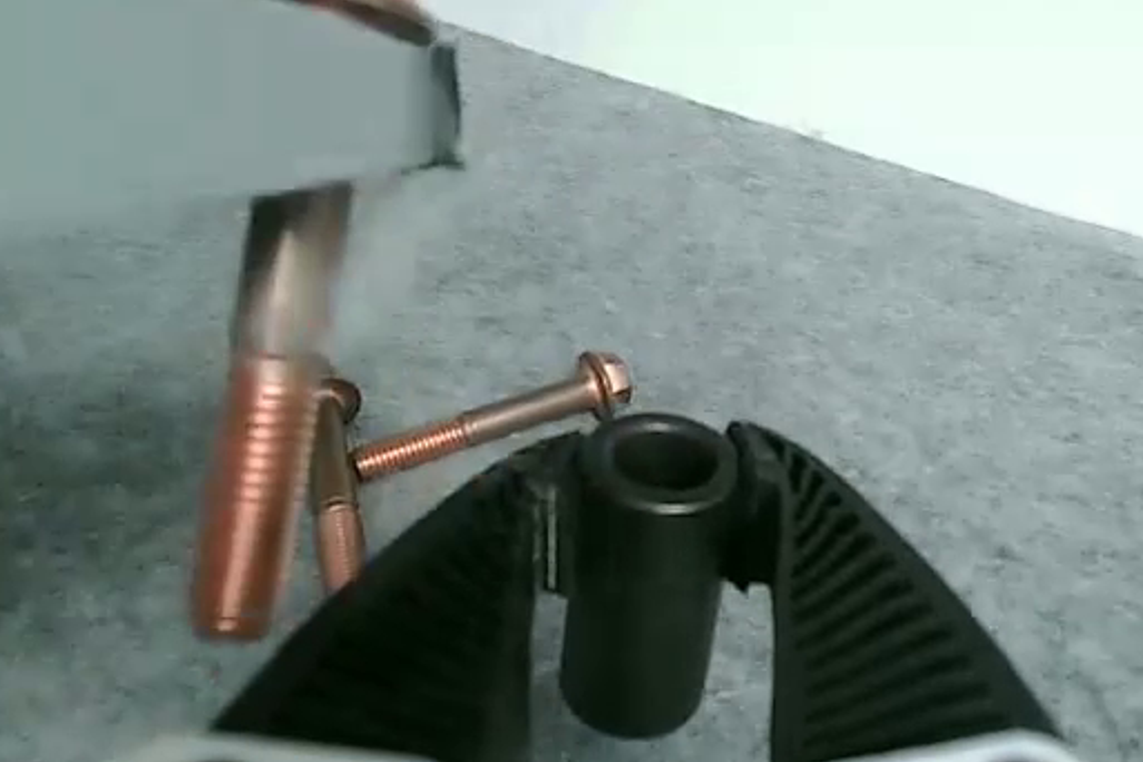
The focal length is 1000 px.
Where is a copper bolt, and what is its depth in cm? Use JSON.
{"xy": [600, 384], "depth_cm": 27.6}
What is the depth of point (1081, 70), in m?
0.405
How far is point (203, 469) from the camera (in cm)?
24.9
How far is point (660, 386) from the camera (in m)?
0.299
